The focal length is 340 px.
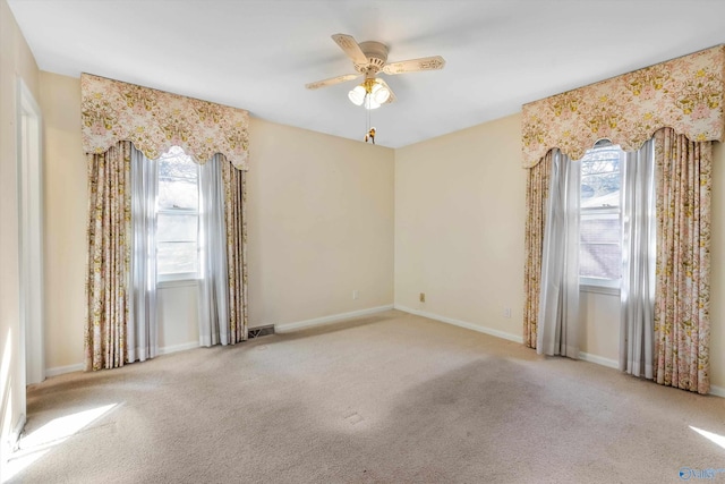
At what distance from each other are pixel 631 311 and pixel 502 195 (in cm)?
168

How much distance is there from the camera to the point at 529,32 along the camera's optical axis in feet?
7.39

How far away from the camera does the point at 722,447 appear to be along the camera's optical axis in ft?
6.38

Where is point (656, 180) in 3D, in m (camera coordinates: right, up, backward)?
(2.42, 0.50, -2.77)

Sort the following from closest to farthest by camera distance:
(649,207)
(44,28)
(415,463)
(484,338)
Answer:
(415,463), (44,28), (649,207), (484,338)

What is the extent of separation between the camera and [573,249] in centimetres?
329

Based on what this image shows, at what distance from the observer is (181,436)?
2.05m

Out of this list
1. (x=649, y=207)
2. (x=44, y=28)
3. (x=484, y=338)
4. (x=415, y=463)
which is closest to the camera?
(x=415, y=463)

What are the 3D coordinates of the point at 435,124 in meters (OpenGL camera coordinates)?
(0.89, 1.44, -4.10)

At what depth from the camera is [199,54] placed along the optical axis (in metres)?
2.56

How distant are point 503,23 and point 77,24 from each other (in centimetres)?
277

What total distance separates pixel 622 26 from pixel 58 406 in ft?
15.2

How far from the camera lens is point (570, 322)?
3293 millimetres

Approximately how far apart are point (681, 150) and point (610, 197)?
2.05 ft

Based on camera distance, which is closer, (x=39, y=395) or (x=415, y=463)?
(x=415, y=463)

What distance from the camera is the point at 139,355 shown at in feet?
10.3

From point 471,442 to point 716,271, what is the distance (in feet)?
7.69

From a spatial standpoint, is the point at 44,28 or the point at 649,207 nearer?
the point at 44,28

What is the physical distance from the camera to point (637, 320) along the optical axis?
9.37 ft

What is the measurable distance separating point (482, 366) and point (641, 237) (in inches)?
69.0

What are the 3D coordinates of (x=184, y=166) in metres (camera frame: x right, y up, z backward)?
(-1.86, 0.79, -3.50)

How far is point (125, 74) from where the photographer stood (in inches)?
113

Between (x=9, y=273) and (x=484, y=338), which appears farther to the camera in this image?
(x=484, y=338)
